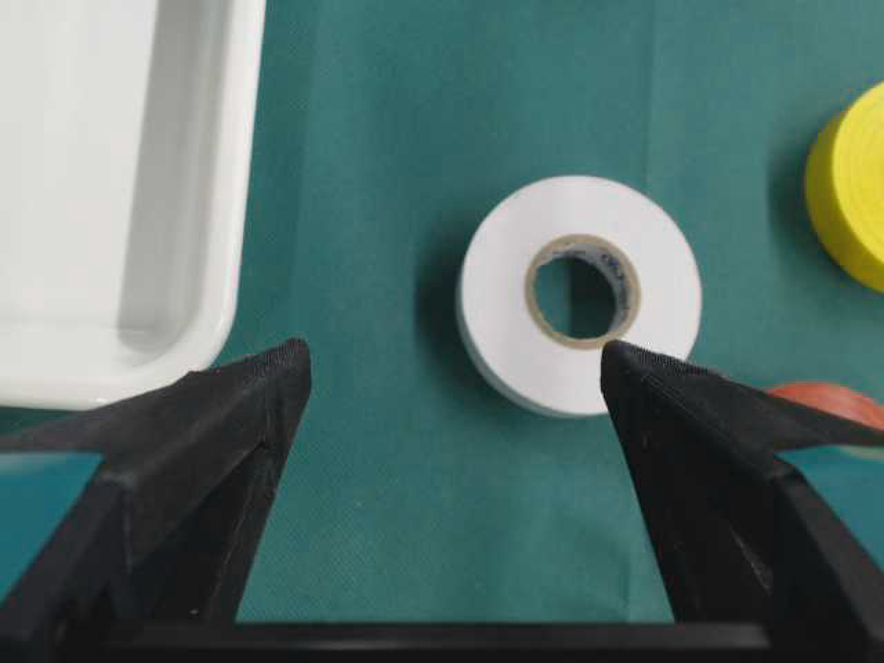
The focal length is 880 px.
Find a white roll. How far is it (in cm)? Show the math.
Pixel: (594, 220)
Endpoints: (474, 360), (674, 224)
Span in the image = √((674 − 474)² + (360 − 224)²) = 242 px
True span ≈ 7.7 cm
Distance from the camera = focal length × true span / span in the image = 880 × 7.7 / 242 = 28.0 cm
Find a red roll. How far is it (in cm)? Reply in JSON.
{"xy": [826, 397], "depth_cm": 27.1}
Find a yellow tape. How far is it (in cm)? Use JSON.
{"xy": [846, 165], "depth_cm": 28.9}
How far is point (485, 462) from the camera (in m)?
0.28
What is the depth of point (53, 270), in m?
0.27
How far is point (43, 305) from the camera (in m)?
0.27
